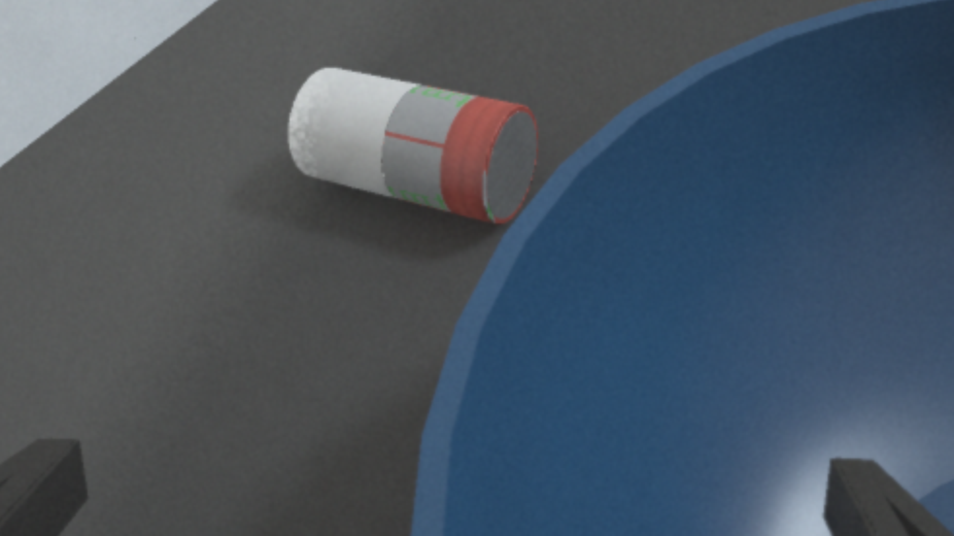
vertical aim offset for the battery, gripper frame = up by 1.9 cm
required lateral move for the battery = left
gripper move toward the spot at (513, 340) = right by 0.7 cm, then up by 1.5 cm, then forward by 0.7 cm
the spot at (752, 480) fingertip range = 5.4 cm
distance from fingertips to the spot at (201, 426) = 8.2 cm
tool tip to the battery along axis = 9.1 cm
